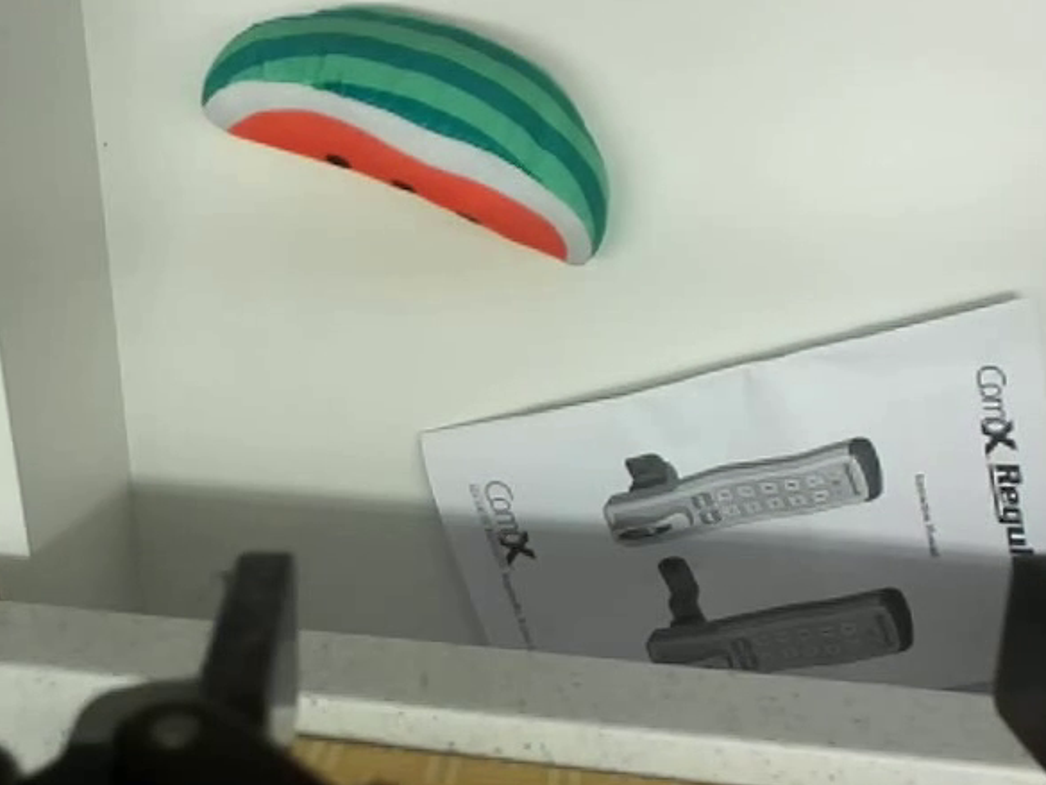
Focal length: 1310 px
Would a 88 millimeters slot accommodate the watermelon plush toy located at x=372, y=90 widthwise?
(a) No
(b) Yes
Answer:
b
How big is the watermelon plush toy located at x=372, y=90 along its longest side?
(a) 234 millimeters
(b) 126 millimeters
Answer:
b
If I'm looking through this camera, how far away is the watermelon plush toy located at x=372, y=90?
(a) 681 millimeters
(b) 398 millimeters
Answer:
b
